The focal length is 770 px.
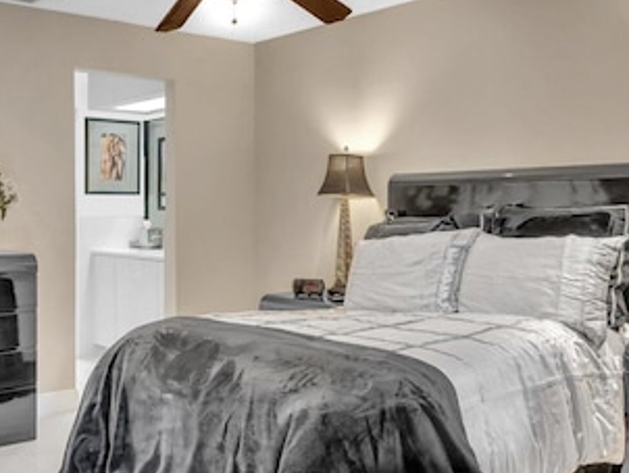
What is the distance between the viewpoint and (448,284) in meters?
3.69

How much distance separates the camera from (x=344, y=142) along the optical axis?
5.14 m

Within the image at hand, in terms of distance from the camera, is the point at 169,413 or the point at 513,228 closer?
the point at 169,413

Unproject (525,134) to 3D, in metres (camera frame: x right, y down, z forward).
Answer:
(1.09, -0.54, 4.27)

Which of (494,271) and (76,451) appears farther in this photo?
(494,271)

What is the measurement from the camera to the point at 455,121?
457 cm

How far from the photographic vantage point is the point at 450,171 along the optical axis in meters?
4.56

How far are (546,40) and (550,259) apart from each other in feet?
4.27

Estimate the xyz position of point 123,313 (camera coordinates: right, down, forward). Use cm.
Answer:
(-155, 63, 614)

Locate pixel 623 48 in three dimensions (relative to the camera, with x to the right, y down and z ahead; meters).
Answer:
(1.45, -0.89, 3.90)

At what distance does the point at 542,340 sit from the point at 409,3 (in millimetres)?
2492

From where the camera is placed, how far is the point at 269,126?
5648 mm

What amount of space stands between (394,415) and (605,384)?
133cm

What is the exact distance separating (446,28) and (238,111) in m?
1.71

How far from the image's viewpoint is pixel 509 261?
11.8 feet

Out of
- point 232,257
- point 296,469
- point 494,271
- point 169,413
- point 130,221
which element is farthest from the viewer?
point 130,221

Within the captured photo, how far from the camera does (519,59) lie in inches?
168

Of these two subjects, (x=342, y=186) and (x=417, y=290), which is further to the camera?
(x=342, y=186)

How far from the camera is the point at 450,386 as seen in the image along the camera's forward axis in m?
2.52

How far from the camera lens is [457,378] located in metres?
2.58

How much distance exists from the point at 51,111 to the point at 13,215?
683 mm

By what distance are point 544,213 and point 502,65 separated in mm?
936

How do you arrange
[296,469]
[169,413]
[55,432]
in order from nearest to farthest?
[296,469]
[169,413]
[55,432]
